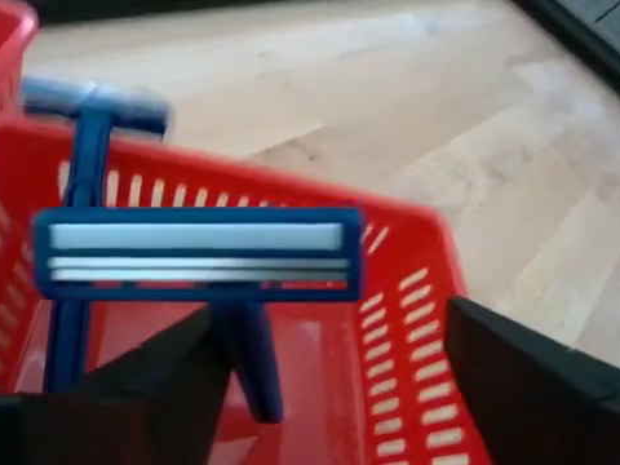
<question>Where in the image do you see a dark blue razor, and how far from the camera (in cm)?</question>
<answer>(193, 252), 7.5 cm</answer>
